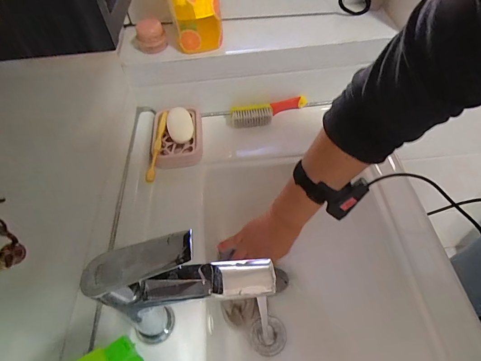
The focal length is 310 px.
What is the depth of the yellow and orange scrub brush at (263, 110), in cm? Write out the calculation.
Edges: (229, 117), (306, 104)
True span across the view: about 15.9 cm
Span in pixels = sqrt((306 - 229)^2 + (117 - 104)^2) = 78 px
Distance from the camera = focal length * true span / span in pixels = 310 * 15.9 / 78 = 63.2 cm
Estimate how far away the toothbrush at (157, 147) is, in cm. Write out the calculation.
Edges: (164, 111), (148, 182)
True span across the view: about 13.5 cm
Span in pixels = sqrt((164 - 148)^2 + (182 - 111)^2) = 73 px
Distance from the camera = focal length * true span / span in pixels = 310 * 13.5 / 73 = 57.3 cm
